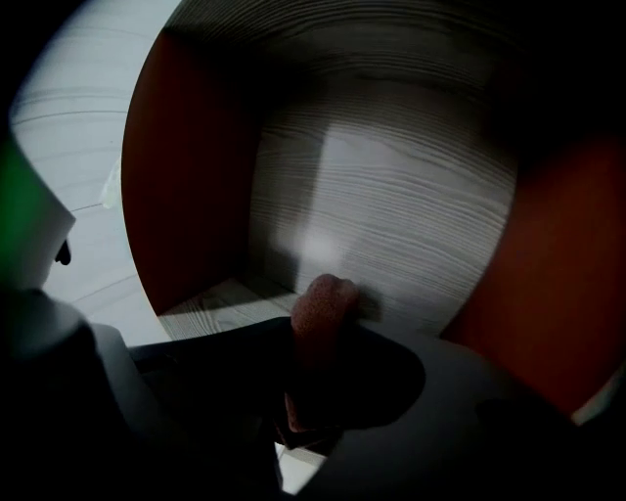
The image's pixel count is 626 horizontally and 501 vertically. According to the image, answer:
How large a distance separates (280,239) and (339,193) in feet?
0.290

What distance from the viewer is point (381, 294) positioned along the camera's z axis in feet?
0.439

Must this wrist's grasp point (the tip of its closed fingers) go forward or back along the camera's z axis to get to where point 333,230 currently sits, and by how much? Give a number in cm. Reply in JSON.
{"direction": "forward", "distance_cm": 3.4}

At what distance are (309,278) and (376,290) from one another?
75mm

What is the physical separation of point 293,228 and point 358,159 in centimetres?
9.4

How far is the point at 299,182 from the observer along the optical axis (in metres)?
0.142

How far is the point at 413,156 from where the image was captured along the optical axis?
0.297 feet

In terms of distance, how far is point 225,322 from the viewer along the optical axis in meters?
0.120

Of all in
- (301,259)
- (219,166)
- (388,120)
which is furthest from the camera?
(301,259)

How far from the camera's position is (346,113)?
0.101 m

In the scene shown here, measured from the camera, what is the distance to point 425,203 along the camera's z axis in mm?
97

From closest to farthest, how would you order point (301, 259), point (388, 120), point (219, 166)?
1. point (388, 120)
2. point (219, 166)
3. point (301, 259)

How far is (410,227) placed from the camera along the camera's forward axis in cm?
10.7

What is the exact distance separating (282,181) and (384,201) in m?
0.106

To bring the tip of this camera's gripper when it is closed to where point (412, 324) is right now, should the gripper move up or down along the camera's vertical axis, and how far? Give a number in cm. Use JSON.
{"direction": "down", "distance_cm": 2.5}

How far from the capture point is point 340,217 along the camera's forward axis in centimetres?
13.3

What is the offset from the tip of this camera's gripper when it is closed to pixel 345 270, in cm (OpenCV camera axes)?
(3.7, -3.1, 3.9)

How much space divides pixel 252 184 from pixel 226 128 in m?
0.069

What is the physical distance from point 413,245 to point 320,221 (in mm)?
87

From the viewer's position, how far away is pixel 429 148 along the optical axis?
0.082m

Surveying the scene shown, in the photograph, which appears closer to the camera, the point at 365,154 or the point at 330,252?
the point at 365,154

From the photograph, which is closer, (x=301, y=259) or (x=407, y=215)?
(x=407, y=215)

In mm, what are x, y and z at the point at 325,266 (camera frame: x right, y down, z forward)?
(10, 20, 156)

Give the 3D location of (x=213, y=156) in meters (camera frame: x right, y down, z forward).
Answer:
(-0.092, -0.083, 0.105)

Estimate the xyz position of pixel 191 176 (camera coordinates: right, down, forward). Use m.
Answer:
(-0.106, -0.061, 0.096)

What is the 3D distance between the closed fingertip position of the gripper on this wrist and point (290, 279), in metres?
0.082

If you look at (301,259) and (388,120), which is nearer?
(388,120)
